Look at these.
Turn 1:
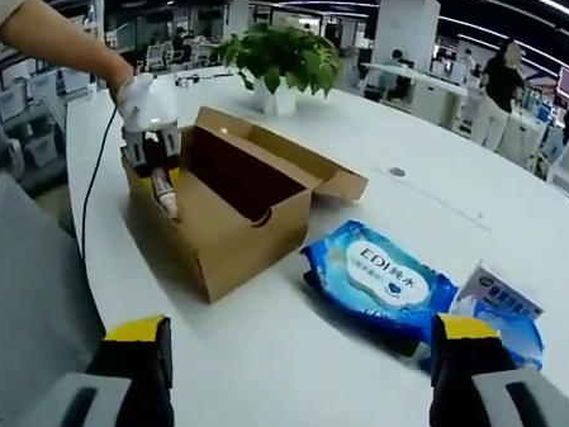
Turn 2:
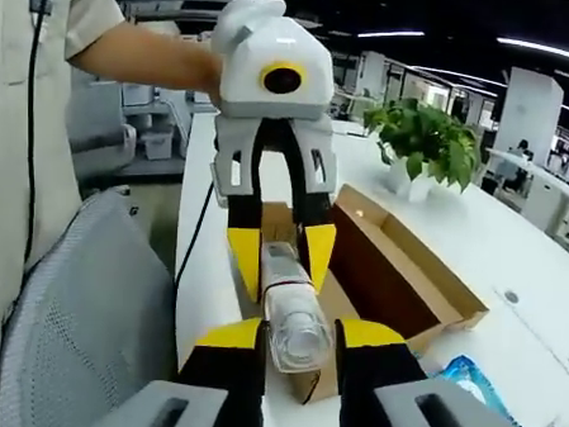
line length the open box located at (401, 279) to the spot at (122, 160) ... 188.4 centimeters
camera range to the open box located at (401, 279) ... 30.4 centimeters
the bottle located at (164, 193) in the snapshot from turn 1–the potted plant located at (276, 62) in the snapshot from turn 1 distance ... 50.5 centimeters
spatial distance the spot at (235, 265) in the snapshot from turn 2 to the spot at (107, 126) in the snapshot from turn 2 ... 192.8 centimeters
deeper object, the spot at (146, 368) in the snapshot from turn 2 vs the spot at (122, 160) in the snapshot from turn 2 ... the spot at (122, 160) in the snapshot from turn 2
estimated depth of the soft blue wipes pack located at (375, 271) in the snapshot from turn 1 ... 28.0 centimeters
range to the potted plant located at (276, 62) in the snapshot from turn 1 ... 65.9 centimeters
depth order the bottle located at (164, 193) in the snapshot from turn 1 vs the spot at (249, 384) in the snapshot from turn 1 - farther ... the bottle located at (164, 193) in the snapshot from turn 1
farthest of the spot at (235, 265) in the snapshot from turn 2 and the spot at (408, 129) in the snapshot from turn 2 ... the spot at (408, 129) in the snapshot from turn 2
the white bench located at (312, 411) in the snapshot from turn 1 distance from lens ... 19.3 centimeters
